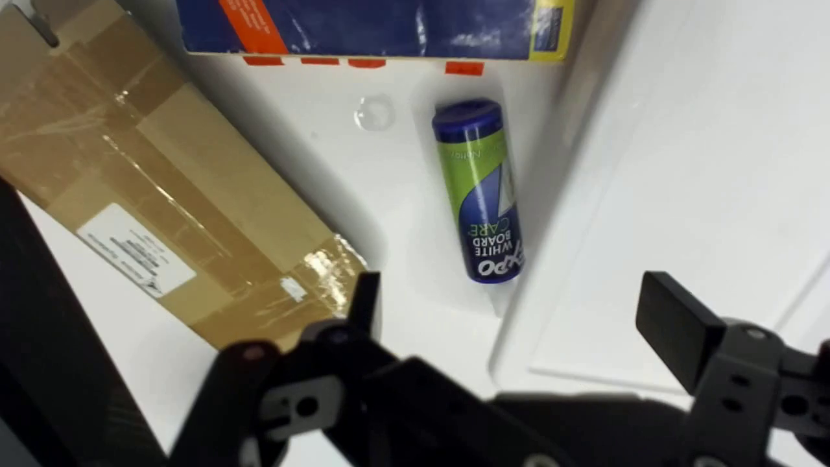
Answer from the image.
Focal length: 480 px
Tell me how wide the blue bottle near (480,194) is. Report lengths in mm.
51 mm

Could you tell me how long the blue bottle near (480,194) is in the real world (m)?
0.153 m

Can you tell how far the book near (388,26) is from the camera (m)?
0.296 m

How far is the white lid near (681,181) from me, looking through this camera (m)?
0.268 m

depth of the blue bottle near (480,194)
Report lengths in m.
0.363 m

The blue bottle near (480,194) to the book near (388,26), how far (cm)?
13.6 cm

